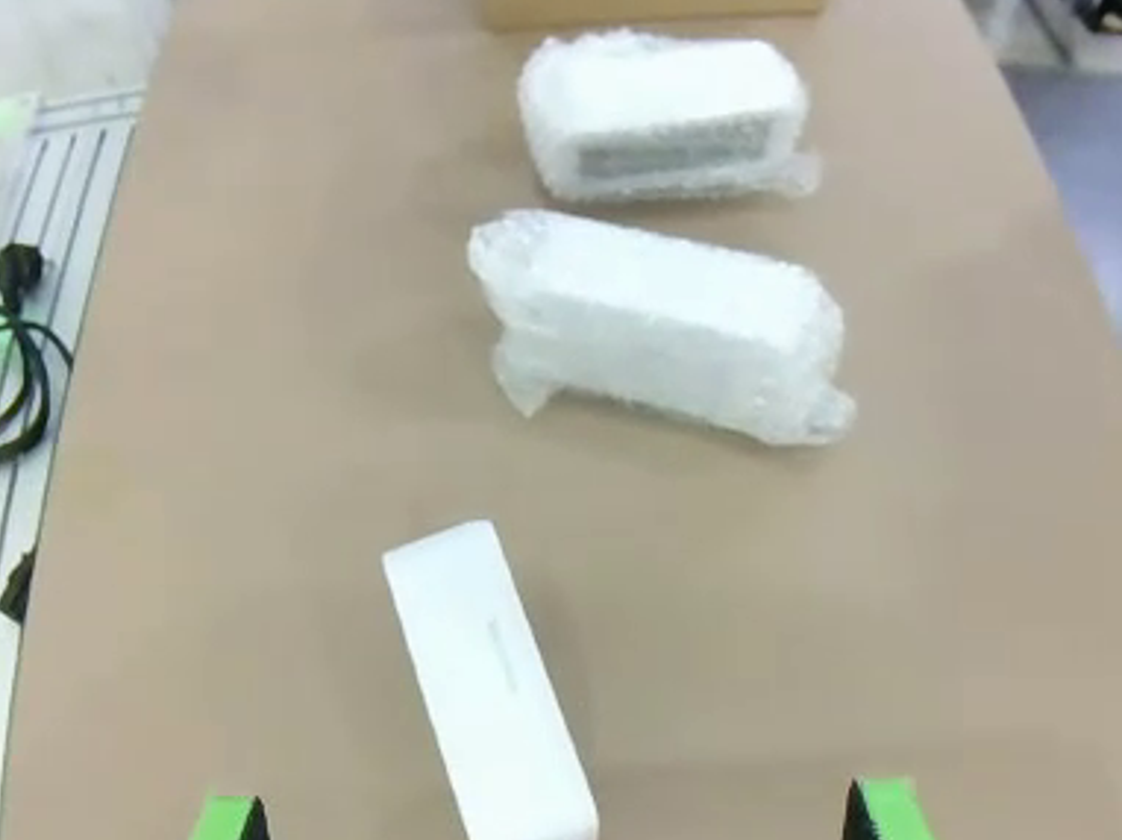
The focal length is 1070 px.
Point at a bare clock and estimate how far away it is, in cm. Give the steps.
Location: (486, 697)
Opposite edges: (430, 719), (550, 679)
Apparent size = sqrt((550 - 430)^2 + (719 - 679)^2) = 126 px
True size: about 4.7 cm
Distance from the camera = focal length * true size / apparent size = 1070 * 4.7 / 126 = 39.9 cm
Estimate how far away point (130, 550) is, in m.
0.51
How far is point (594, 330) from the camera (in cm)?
49.2
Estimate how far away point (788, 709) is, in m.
0.46
